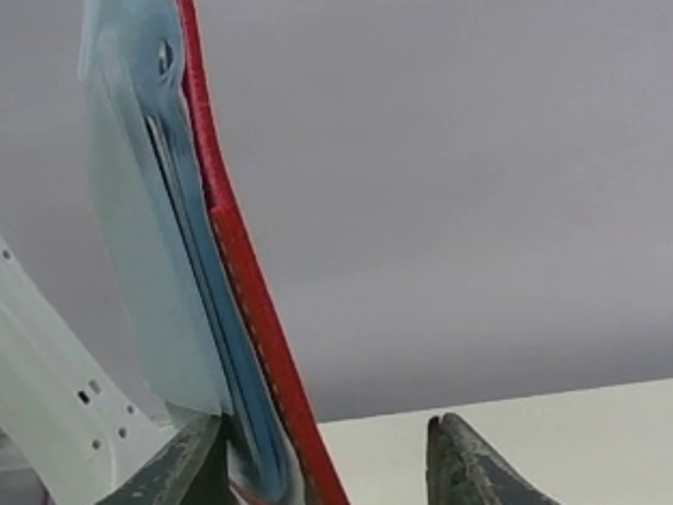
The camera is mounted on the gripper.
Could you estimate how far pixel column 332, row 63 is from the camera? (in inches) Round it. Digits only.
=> 29
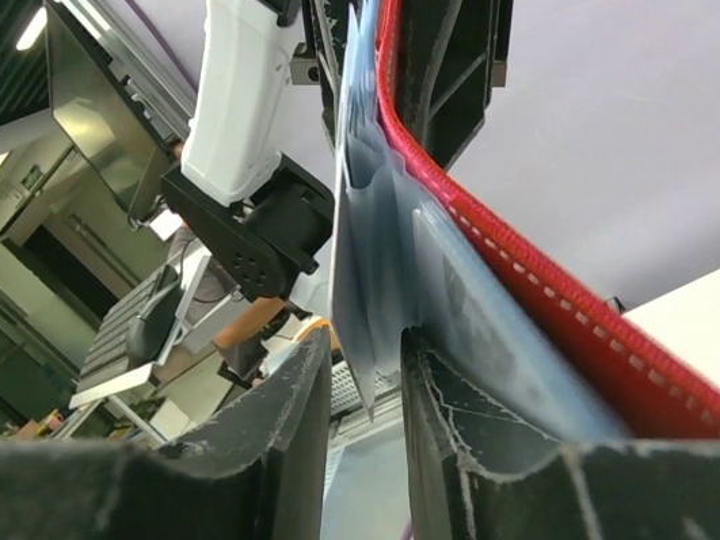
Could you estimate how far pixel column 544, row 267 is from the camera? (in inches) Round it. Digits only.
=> 4
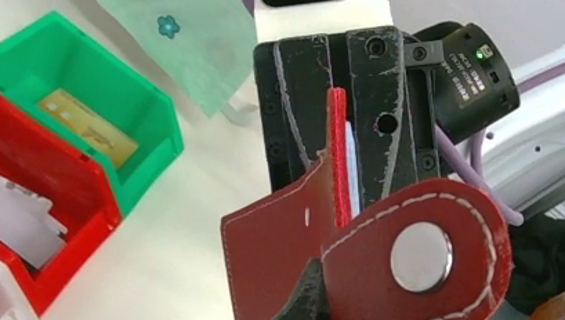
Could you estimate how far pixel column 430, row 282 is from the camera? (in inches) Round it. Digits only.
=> 3
